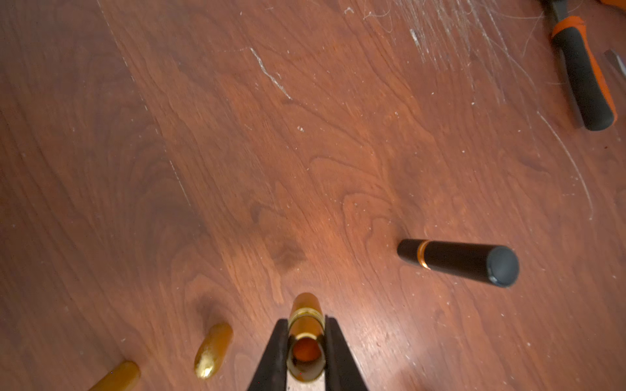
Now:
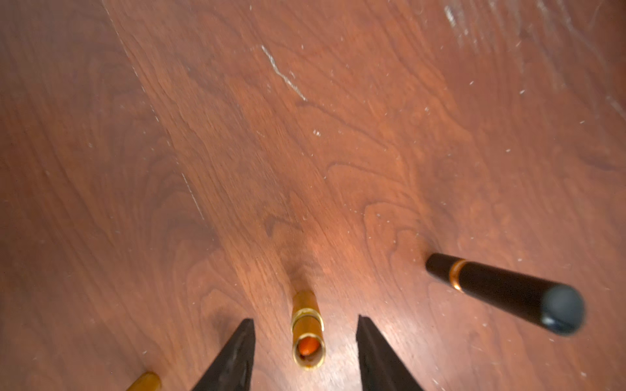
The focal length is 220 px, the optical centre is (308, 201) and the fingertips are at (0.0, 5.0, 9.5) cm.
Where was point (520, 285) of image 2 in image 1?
[469, 252]
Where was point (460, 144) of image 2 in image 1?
[425, 144]
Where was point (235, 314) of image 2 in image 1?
[219, 298]
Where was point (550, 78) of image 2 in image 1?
[494, 94]
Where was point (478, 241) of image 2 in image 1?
[441, 229]
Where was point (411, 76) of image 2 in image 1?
[383, 84]
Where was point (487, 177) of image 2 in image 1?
[447, 173]
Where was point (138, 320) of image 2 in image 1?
[118, 307]
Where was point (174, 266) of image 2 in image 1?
[158, 251]
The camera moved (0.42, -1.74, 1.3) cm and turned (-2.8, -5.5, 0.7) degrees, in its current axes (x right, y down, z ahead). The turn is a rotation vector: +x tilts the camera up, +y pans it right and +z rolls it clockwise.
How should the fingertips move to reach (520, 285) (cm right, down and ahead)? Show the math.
In image 1: (469, 252)
Lens distortion: small
Corrected for the turn = (469, 252) rotated by (2.8, 5.5, -0.7) degrees = (503, 242)
Shift in y = 242 - 285 = -43 px
Pixels from centre = 242 - 201 = 41 px
Depth = (focal length * move down - pixels from centre * move ahead) / shift = (220 * (-1.74) - 41 * 1.3) / (-43) = (-382.8 - 53.3) / (-43) = -436.1 / (-43) = 10.1 cm
Right of the camera ≈ 9.8 cm
Down from the camera ≈ 3.6 cm
Offset = (right, down, depth) - fingertips = (9.8, 3.6, 10.1) - (0.0, 5.0, 9.5) = (9.8, -1.4, 0.6) cm
Between the fingers? no
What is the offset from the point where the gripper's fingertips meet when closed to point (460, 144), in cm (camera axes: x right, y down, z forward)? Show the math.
In image 1: (425, 144)
Lens distortion: small
Corrected for the turn = (425, 144) rotated by (2.8, 5.5, -0.7) degrees = (455, 127)
Shift in y = 127 - 144 = -17 px
Pixels from centre = 127 - 201 = -74 px
Depth = (focal length * move down - pixels from centre * move ahead) / shift = (220 * (-1.74) - (-74) * 1.3) / (-17) = (-382.8 - (-96.2)) / (-17) = -286.6 / (-17) = 16.9 cm
Right of the camera ≈ 11.8 cm
Down from the camera ≈ -4.1 cm
Offset = (right, down, depth) - fingertips = (11.8, -4.1, 16.9) - (0.0, 5.0, 9.5) = (11.8, -9.1, 7.4) cm
Between the fingers? no
